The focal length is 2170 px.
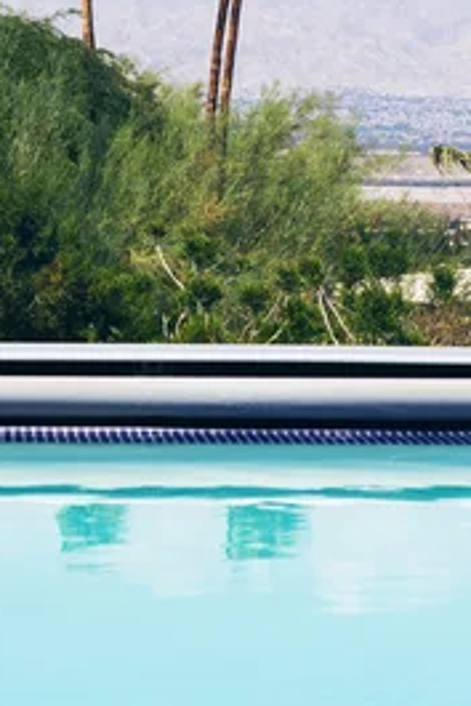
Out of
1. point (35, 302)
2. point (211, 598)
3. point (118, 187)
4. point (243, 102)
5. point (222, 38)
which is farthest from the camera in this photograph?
point (222, 38)

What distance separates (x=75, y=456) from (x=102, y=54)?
17872 millimetres

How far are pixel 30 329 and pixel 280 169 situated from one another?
16239mm

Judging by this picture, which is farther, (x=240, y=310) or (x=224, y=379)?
(x=240, y=310)

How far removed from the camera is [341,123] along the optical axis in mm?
33986

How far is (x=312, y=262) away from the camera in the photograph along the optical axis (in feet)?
40.4

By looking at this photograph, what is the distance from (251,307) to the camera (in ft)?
42.0

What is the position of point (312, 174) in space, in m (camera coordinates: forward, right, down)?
(28.31, 1.00, -2.32)

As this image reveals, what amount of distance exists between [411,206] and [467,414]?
2935 cm

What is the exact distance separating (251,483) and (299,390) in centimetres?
50

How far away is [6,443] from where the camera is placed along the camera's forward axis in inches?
356

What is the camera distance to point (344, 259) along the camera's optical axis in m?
12.5

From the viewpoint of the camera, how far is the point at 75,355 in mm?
9098

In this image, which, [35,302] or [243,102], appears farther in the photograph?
[243,102]

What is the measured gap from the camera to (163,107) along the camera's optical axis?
1070 inches

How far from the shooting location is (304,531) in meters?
7.96

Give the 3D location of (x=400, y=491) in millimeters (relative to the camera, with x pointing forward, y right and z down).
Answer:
(8676, 658, 552)

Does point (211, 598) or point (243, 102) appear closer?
point (211, 598)

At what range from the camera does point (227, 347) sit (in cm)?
951

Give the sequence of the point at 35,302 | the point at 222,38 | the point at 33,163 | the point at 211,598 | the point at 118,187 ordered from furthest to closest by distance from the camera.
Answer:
the point at 222,38
the point at 118,187
the point at 33,163
the point at 35,302
the point at 211,598

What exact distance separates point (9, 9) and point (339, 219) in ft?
14.7

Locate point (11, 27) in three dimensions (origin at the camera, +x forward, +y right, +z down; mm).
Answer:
(23469, -2418, -3512)

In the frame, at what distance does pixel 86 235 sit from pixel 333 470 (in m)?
6.03
